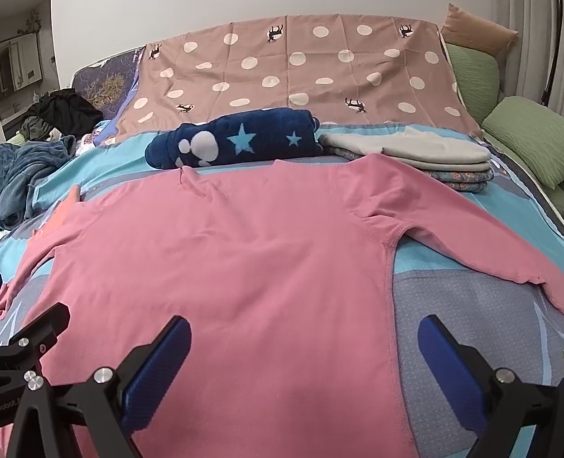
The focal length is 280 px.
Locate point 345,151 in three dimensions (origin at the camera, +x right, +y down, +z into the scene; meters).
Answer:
(0.113, -0.141, 0.479)

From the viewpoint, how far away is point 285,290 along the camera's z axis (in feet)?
0.763

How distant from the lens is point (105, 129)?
93.6 centimetres

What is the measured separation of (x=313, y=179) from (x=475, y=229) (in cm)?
22.3

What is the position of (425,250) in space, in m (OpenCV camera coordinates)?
(0.148, 0.021, 0.261)

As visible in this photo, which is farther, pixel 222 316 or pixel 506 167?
pixel 506 167

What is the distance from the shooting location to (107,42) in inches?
42.25

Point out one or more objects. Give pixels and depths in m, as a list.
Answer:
- bed [507,336]: 0.168 m

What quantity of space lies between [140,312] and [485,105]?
1495 millimetres

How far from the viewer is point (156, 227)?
1.043 ft

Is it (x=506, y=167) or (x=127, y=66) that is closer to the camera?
(x=506, y=167)

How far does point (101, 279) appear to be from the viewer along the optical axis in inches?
9.82

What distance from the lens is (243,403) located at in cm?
15.7

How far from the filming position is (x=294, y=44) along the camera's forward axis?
1.010 metres

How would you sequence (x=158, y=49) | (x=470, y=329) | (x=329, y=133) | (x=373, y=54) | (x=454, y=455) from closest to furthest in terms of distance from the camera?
(x=454, y=455)
(x=470, y=329)
(x=329, y=133)
(x=373, y=54)
(x=158, y=49)

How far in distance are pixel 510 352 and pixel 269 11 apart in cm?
144.9

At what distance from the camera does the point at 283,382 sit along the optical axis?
0.552 ft

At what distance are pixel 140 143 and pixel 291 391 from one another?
32.57 inches
